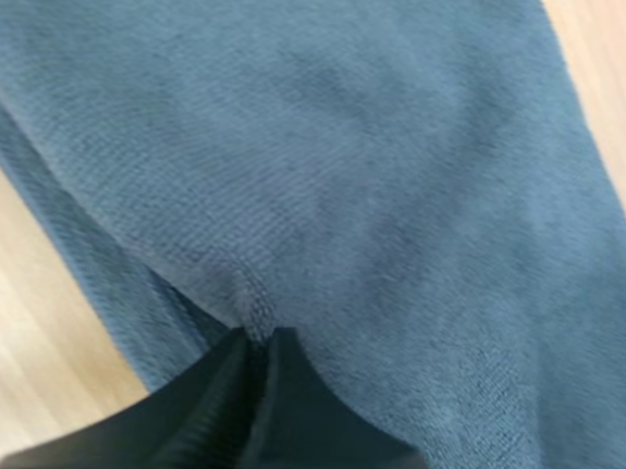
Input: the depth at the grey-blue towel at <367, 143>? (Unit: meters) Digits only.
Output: 0.142
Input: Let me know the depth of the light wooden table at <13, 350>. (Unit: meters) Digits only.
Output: 0.120
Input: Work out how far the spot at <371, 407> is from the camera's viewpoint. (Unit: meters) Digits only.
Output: 0.134
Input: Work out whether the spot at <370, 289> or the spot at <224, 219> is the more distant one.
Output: spot at <370, 289>
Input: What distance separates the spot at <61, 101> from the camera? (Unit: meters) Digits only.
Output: 0.109
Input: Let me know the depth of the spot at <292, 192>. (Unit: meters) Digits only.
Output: 0.130
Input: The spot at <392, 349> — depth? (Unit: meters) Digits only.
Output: 0.140
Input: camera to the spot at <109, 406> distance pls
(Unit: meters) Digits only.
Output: 0.128
